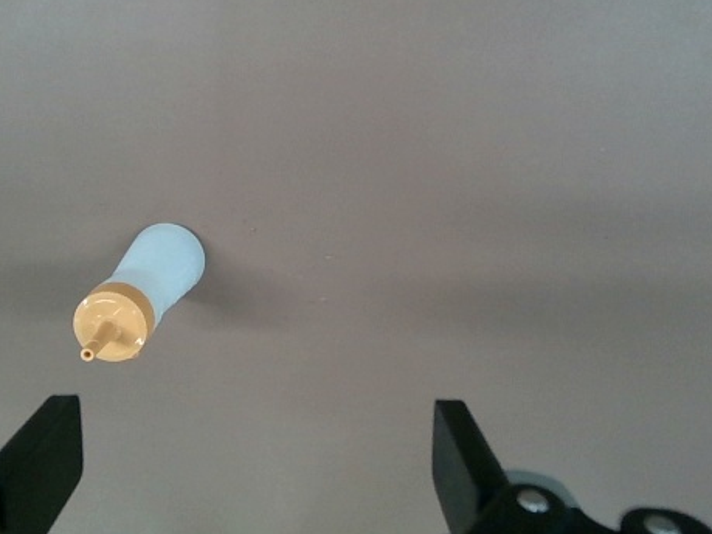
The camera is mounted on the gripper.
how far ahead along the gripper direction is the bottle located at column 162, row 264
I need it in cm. 32.0
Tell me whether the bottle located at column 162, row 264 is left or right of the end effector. left
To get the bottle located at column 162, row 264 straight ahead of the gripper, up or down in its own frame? down
